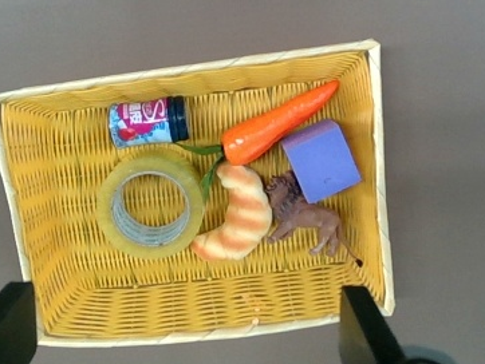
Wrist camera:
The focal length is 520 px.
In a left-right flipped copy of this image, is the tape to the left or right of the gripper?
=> Right
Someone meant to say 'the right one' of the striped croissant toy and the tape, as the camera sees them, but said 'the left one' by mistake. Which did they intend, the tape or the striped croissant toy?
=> The striped croissant toy
